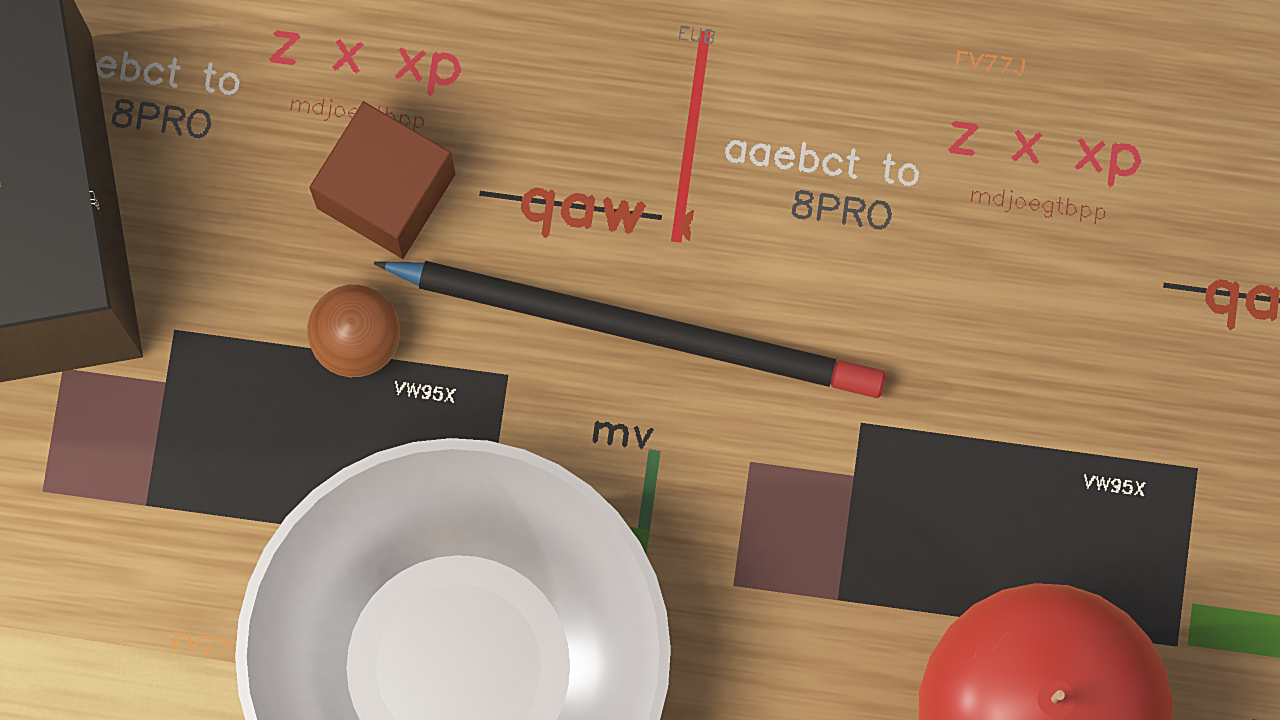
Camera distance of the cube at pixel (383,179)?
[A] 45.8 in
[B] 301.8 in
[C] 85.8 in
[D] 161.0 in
A

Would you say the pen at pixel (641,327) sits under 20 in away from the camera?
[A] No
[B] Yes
A

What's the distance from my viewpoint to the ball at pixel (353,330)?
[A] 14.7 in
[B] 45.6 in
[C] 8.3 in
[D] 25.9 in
B

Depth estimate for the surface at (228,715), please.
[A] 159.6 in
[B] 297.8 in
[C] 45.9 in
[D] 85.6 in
C

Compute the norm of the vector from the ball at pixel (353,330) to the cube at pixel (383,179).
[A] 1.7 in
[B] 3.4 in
A

